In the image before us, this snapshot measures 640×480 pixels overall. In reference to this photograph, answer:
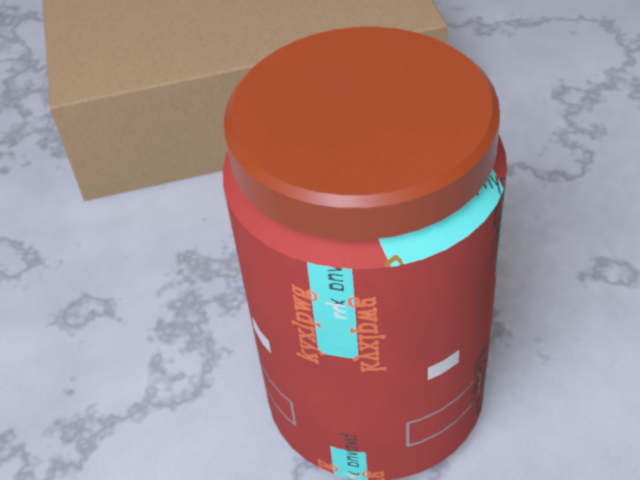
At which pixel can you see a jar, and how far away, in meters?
(368,243), 0.225 meters

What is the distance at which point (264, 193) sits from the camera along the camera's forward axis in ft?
0.735

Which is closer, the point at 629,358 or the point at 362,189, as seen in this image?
the point at 362,189

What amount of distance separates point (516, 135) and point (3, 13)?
290 mm

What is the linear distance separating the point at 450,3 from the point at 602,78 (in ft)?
0.311

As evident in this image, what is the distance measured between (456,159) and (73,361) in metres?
0.193

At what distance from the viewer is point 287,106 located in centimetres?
23.7

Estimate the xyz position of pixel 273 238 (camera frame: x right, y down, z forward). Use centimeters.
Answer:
(-1.2, 0.0, 23.2)

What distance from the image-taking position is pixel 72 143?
385mm

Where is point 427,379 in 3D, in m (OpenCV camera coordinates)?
(0.031, 0.040, 0.266)

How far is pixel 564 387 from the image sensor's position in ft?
1.078

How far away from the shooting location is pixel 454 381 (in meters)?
0.276

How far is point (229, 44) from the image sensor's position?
0.390 meters

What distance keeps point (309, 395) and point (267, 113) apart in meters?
0.088

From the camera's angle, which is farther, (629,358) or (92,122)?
(92,122)

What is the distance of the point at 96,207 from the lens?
407mm

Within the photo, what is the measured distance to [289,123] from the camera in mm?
233

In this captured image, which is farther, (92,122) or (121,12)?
(121,12)
